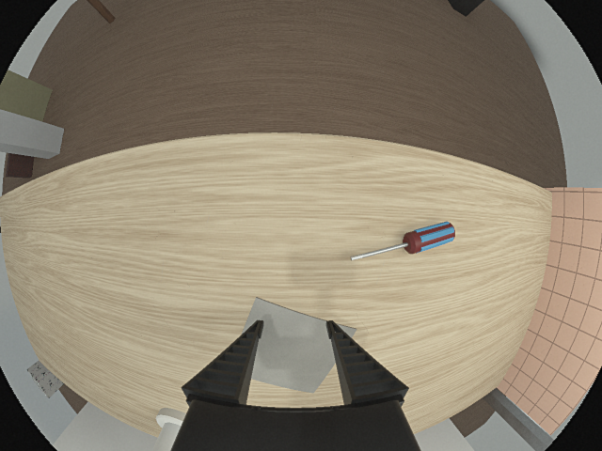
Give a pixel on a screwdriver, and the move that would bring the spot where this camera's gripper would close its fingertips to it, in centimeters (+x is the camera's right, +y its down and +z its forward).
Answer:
(419, 240), offset (10.8, -6.4, 1.1)

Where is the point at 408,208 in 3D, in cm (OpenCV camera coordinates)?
(10.3, -1.7, 17.8)

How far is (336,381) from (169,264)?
22.3 cm

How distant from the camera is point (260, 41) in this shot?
2.721ft

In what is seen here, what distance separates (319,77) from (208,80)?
0.590 m

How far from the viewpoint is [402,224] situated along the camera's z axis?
0.179 metres

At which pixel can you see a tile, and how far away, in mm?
(292, 347), 180 mm

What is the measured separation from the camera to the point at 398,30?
871 mm

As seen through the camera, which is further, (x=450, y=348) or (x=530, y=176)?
(x=530, y=176)

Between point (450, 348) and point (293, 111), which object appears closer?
point (450, 348)

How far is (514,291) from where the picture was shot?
21.3cm

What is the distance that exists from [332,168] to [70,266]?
0.363 meters

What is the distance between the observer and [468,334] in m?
0.207

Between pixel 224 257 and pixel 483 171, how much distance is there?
1.032 ft

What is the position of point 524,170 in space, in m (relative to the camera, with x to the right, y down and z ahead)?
(2.087, -0.514, 1.061)

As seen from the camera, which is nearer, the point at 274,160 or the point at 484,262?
the point at 274,160

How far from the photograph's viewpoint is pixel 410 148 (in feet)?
0.569

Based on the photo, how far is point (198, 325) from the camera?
6.81 inches

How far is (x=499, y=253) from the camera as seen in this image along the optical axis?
0.649ft
